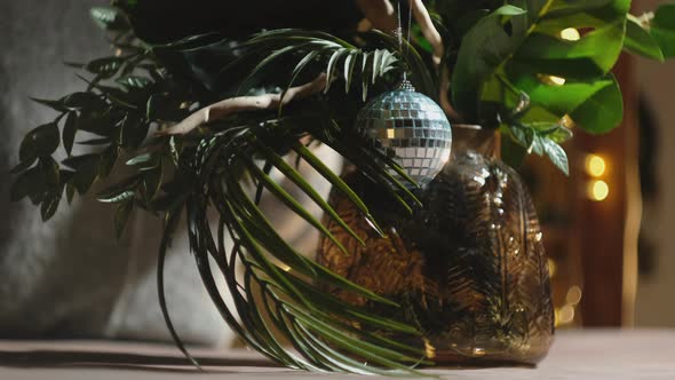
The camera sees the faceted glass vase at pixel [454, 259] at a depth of 1.085 m.
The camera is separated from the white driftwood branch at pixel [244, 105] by 1.048 m.
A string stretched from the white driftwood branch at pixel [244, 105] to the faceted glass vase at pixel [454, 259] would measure 0.220 m.
